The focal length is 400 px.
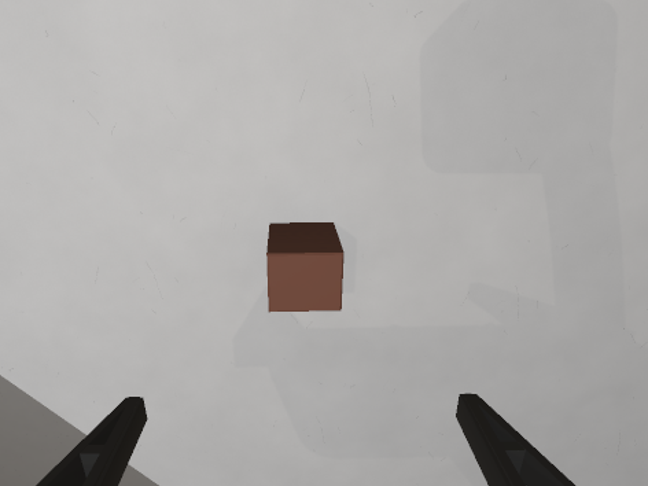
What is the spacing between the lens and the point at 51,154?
229mm

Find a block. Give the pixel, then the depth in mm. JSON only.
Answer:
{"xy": [304, 267], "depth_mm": 218}

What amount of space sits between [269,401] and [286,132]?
209mm

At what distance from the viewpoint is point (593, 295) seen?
305 mm

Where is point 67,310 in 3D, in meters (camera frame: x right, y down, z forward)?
(-0.182, 0.048, 0.270)

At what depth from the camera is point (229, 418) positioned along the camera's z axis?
1.050 ft

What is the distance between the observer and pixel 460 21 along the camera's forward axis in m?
0.225

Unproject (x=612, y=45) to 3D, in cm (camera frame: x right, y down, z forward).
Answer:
(16.4, -11.3, 23.9)

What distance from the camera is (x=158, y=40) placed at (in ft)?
0.696

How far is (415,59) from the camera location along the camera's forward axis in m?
0.230

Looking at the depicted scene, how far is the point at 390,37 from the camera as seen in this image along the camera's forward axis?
224 millimetres

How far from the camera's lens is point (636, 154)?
0.266 meters

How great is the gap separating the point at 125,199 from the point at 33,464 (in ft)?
6.122
